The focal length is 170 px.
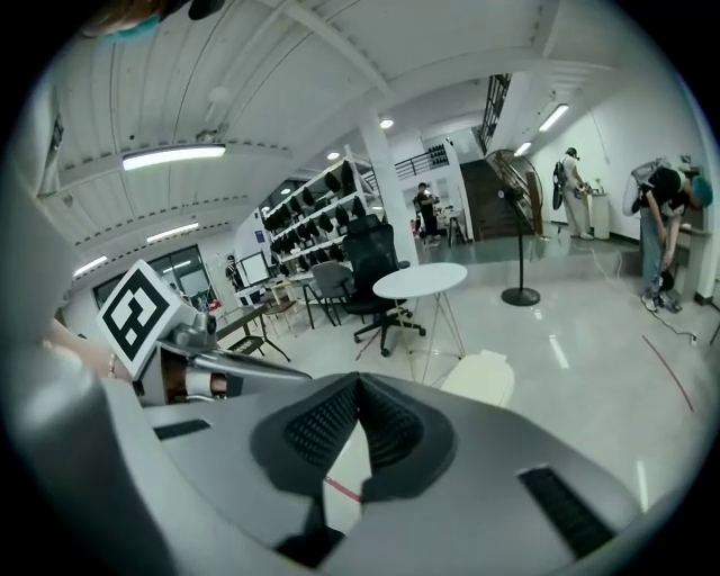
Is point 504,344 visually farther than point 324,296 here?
No

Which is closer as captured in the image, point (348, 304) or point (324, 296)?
point (348, 304)

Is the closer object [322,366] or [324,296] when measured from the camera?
[322,366]

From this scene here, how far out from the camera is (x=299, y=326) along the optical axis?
2326 mm

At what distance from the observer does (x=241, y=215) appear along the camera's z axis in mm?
3761

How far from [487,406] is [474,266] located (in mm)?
2273

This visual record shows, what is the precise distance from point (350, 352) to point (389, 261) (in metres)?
0.920

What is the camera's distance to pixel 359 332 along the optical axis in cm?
158.8

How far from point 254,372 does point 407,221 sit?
7.431ft

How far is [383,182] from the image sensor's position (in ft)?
6.381

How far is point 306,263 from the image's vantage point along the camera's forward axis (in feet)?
8.084

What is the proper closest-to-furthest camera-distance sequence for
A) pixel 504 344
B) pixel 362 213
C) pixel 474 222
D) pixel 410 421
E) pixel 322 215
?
pixel 410 421 → pixel 504 344 → pixel 362 213 → pixel 322 215 → pixel 474 222

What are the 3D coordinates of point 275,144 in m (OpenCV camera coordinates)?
(-1.384, -2.259, 2.001)

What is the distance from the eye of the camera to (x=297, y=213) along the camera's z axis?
7.175ft

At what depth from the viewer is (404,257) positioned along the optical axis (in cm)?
218.8

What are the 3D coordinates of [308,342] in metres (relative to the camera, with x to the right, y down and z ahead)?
(-0.628, 0.621, 1.849)

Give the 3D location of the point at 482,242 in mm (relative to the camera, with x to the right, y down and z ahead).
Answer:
(2417, -943, 2987)

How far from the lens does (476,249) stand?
2.610 m

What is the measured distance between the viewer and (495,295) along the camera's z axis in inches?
63.69

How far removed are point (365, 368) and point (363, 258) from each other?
986mm

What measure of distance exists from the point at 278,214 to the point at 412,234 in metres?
2.015

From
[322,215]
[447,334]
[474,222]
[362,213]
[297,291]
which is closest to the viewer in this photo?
[447,334]

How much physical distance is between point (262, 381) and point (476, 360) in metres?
0.707
